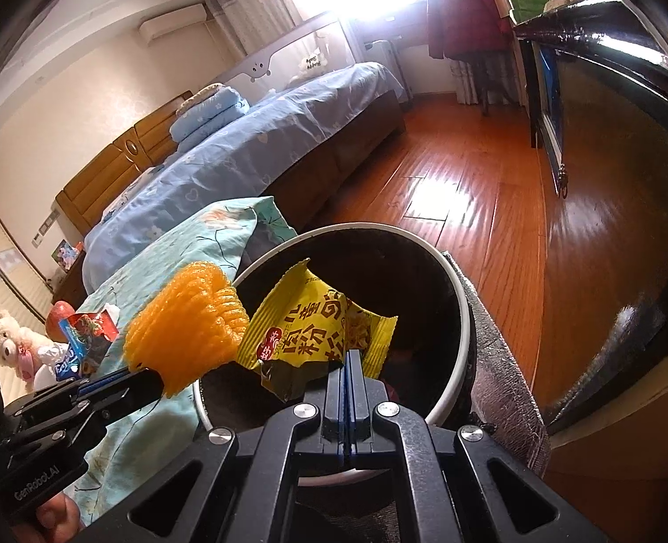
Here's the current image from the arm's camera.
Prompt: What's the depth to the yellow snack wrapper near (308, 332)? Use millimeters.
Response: Looks like 107 mm.

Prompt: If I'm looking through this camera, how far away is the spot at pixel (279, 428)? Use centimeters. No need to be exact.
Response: The camera is 7 cm from the spot at pixel (279, 428).

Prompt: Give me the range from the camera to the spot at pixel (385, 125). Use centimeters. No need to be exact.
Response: It's roughly 136 cm from the lens.

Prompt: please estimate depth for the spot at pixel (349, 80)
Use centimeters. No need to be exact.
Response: About 108 cm.

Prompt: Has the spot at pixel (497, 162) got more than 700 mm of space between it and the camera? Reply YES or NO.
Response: YES

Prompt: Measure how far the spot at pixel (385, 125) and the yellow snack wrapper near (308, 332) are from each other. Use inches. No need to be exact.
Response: Straight line: 61 in.

